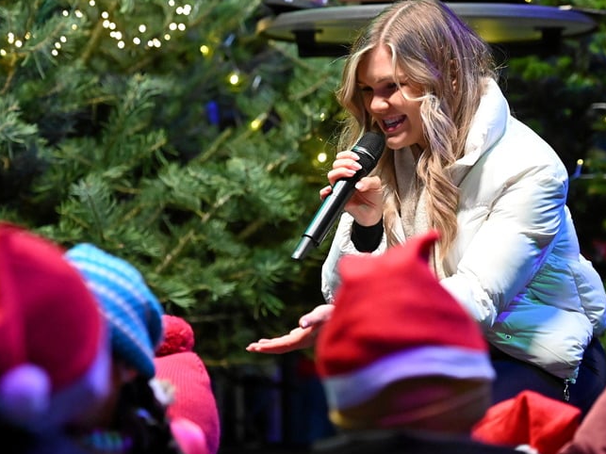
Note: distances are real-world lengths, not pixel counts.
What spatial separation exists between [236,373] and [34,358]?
23.8 feet

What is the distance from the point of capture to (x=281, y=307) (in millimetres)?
8126

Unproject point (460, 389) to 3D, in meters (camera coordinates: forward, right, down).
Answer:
(2.60, 0.17, 0.17)

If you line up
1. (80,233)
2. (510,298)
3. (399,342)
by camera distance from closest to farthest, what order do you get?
1. (399,342)
2. (510,298)
3. (80,233)

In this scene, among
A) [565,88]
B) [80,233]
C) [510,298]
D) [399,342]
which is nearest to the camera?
[399,342]

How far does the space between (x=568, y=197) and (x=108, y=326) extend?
6363mm

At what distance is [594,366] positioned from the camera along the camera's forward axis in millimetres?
4474

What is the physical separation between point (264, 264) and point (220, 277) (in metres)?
0.15

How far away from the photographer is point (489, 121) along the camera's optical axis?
14.6 ft

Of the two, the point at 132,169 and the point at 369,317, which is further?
the point at 132,169

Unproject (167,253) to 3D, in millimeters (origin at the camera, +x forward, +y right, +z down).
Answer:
(7855, -435, 86)

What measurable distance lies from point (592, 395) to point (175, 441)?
1.50 m

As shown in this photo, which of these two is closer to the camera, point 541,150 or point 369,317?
point 369,317

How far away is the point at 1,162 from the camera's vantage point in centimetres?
784

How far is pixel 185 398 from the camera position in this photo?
470 cm

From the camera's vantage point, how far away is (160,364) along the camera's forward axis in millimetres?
4972

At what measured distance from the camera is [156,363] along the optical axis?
492 centimetres

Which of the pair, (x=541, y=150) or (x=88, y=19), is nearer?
(x=541, y=150)

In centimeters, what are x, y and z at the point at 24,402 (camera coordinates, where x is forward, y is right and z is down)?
(226, -26, 16)

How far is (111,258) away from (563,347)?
1442 millimetres

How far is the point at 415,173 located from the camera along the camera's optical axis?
464 centimetres

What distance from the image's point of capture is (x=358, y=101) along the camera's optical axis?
4.81 metres

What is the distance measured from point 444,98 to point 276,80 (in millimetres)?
4348
